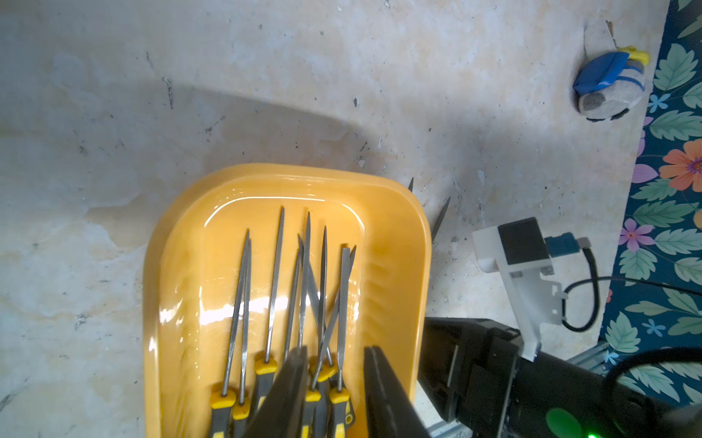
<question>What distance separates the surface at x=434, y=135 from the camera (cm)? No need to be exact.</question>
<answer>Roughly 25cm.</answer>
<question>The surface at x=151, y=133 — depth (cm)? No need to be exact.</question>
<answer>Depth: 15cm.</answer>
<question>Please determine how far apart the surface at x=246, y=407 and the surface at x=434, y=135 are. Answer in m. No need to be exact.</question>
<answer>I'd say 0.28m.</answer>
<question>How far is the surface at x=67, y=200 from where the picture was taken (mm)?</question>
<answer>It's roughly 140mm from the lens.</answer>
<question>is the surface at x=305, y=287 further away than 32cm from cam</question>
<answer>No.</answer>
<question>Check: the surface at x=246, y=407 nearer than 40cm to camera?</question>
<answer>Yes.</answer>
